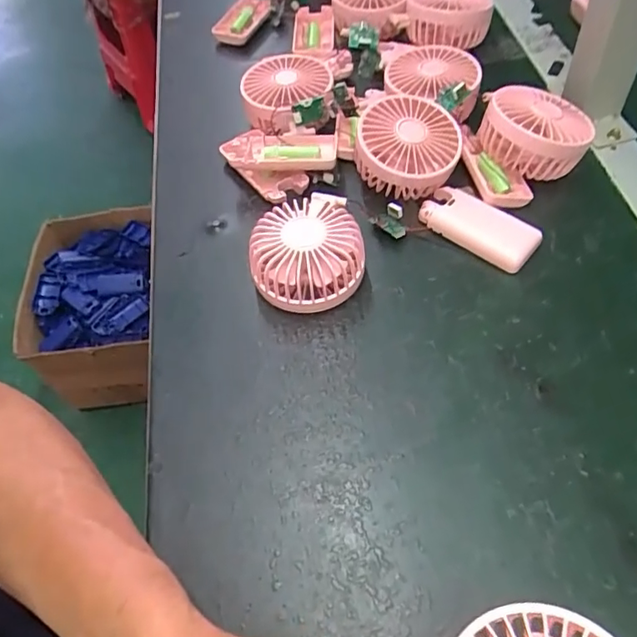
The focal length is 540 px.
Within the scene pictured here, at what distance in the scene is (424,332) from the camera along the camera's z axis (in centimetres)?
39.7

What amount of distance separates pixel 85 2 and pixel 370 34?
50.91 inches

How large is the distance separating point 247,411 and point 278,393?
2.5 centimetres

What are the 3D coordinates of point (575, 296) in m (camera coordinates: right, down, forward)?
(0.194, -0.017, 0.409)

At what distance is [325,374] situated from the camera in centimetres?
38.5

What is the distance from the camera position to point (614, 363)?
0.38 m

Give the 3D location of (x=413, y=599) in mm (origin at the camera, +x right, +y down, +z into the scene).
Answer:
(53, 157, 303)

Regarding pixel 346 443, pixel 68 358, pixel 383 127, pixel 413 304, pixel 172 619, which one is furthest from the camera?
pixel 68 358

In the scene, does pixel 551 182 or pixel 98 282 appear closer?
pixel 551 182

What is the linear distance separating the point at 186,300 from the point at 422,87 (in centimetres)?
30.0

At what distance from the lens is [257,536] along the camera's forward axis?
1.076ft

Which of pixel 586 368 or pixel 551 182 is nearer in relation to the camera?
pixel 586 368

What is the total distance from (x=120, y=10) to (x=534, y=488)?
4.849ft

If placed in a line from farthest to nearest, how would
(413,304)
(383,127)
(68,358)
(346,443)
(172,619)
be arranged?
1. (68,358)
2. (383,127)
3. (413,304)
4. (346,443)
5. (172,619)

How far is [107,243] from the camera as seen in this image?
114.6cm

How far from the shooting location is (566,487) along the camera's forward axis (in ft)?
1.08

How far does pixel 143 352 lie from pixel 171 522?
70.4cm

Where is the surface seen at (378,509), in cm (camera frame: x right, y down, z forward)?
(3.6, 11.6, 33.1)

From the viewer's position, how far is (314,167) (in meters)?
0.47

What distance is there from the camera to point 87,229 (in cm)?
115.3

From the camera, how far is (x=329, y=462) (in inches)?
13.72

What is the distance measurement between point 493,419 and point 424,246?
0.16m

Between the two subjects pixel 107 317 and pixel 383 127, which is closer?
pixel 383 127
